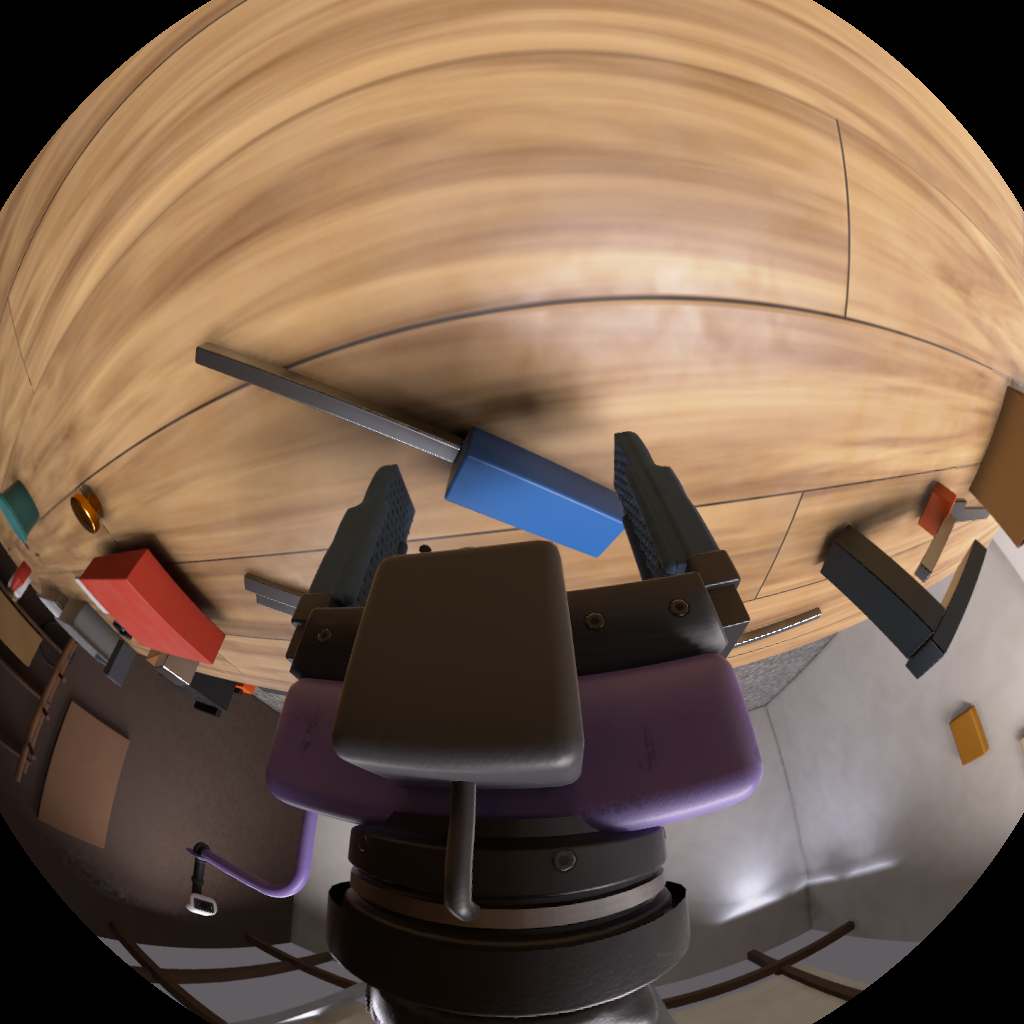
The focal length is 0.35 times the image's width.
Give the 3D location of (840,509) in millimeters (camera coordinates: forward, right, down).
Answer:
(231, 302, -2)

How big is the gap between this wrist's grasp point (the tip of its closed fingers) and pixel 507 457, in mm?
27

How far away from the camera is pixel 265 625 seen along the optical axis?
1.111 ft

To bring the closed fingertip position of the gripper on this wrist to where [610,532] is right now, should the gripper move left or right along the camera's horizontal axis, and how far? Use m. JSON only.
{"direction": "right", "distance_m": 0.058}

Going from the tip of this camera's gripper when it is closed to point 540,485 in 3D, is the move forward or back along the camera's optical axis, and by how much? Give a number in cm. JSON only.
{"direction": "forward", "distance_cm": 2.2}

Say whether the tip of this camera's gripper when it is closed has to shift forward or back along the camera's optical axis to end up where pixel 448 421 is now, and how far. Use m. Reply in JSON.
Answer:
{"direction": "forward", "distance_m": 0.033}

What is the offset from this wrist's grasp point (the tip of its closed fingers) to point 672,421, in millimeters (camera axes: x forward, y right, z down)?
(32, 95, -35)

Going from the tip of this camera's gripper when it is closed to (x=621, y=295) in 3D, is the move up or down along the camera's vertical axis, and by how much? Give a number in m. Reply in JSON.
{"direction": "up", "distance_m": 0.088}

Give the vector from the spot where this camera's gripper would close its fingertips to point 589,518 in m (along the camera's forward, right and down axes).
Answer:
(0.036, 0.044, 0.021)

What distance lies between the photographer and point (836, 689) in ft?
7.400

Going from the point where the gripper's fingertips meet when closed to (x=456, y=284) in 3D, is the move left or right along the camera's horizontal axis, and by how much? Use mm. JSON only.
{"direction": "left", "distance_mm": 24}

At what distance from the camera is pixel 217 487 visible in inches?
8.42

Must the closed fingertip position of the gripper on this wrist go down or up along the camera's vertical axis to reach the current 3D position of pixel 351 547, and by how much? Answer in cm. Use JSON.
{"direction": "down", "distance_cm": 2.9}

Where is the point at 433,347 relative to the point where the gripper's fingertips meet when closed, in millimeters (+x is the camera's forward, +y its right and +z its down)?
(6, -37, -65)

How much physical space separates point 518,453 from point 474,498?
3.4 cm

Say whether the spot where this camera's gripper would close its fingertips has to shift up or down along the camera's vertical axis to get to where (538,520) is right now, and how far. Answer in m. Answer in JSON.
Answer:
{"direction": "down", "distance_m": 0.022}

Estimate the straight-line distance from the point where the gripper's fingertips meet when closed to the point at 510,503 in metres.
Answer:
0.031

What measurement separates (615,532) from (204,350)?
0.878ft

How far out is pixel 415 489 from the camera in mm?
219

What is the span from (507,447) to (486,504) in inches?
1.30
